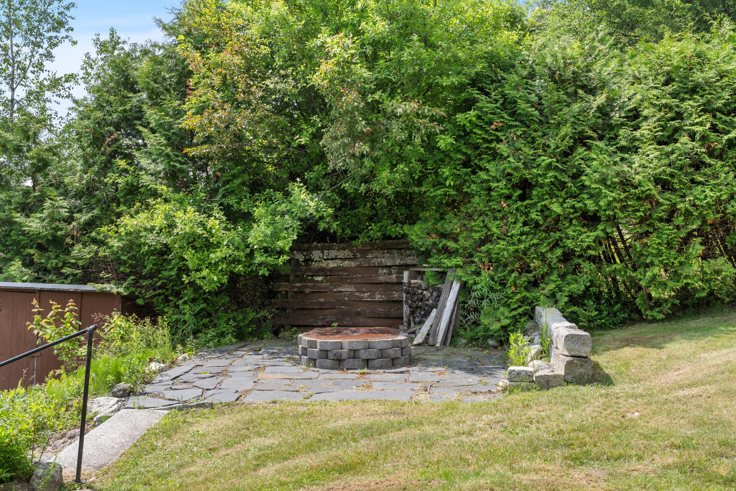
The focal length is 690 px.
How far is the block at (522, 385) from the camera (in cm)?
636.0
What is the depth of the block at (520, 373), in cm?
637.0
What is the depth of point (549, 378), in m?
6.29
